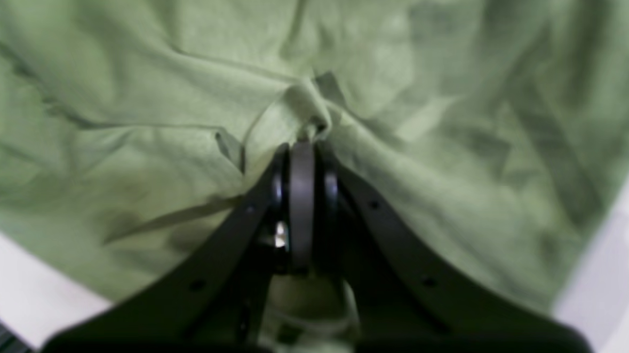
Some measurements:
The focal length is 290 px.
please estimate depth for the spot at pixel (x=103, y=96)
approx. 13.2 cm

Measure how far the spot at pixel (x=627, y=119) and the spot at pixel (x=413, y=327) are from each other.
approx. 11.7 cm

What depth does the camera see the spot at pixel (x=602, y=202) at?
approx. 11.2 cm

